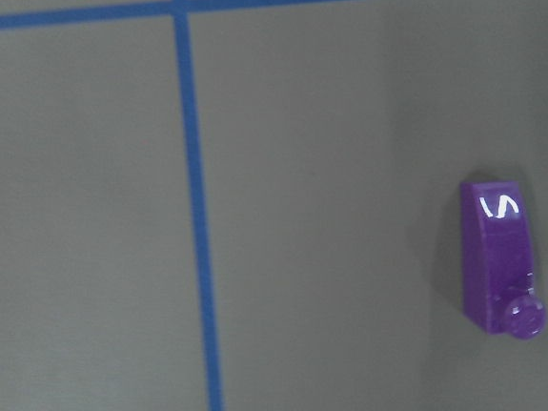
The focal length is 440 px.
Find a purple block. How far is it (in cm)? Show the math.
Pixel: (500, 301)
Edges: (501, 181), (505, 331)
Size in pixels = √((505 - 501)² + (331 - 181)²) = 150 px
Physical size ≈ 9.5 cm
Depth = focal length × physical size / size in pixels = 440 × 9.5 / 150 = 27.9 cm
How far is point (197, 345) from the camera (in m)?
0.283
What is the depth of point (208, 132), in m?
0.275
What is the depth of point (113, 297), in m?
0.277
